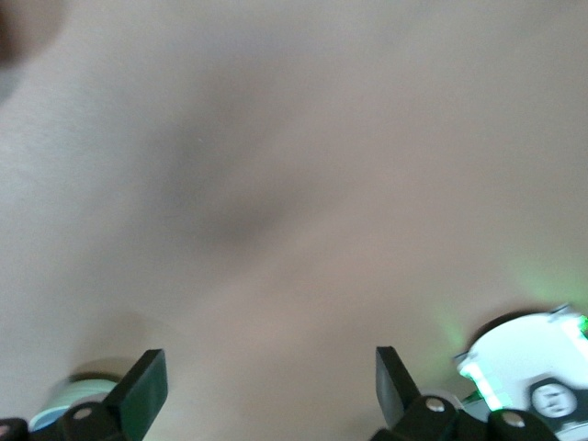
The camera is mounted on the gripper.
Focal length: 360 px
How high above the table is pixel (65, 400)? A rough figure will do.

around 4 centimetres

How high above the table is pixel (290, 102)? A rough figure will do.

around 0 centimetres

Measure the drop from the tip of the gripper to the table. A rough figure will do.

around 20 centimetres

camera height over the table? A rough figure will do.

around 30 centimetres

